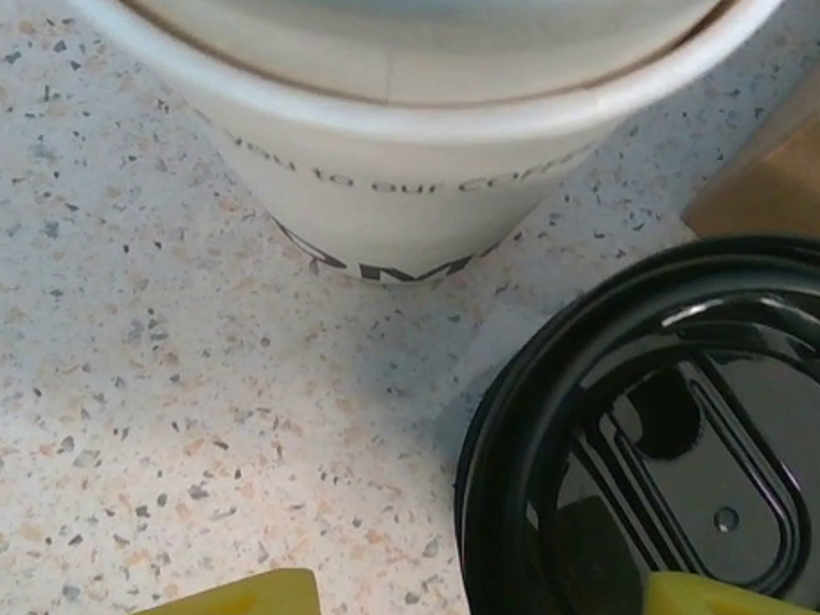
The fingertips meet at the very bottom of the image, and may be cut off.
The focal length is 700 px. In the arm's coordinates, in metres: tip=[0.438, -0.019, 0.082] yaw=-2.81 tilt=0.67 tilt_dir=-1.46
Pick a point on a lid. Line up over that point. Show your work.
Lid: at (741, 459)
Spot straight below the gripper: (475, 601)
Gap right in the image ≈ 0.047 m
Gap up in the image ≈ 0.021 m
Image right, in the arm's axes = (cos(yaw), sin(yaw)) = (cos(-2.81), sin(-2.81)) = (-0.946, -0.326)
Image up, in the arm's axes = (-sin(yaw), cos(yaw)) = (0.326, -0.946)
Move = gap right × image right + gap up × image up = 0.047 × (-0.946, -0.326) + 0.021 × (0.326, -0.946) = (-0.038, -0.035) m
New position = tip + move = (0.438, -0.019) + (-0.038, -0.035) = (0.400, -0.054) m
Length of the move = √((-0.038)² + (-0.035)²) = 0.052 m
Lined up before moving (within 0.02 m)? 0.052 ≥ 0.02, so no
